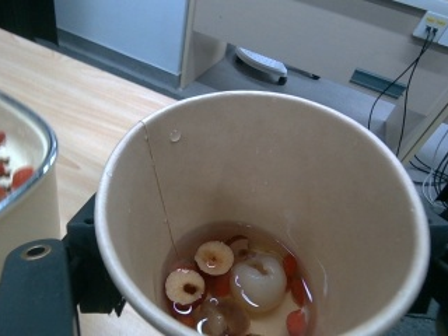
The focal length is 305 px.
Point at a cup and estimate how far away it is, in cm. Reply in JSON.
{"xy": [263, 210], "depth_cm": 13.0}
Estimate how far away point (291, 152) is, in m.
0.105
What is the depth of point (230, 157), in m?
0.114
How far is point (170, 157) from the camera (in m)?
0.097
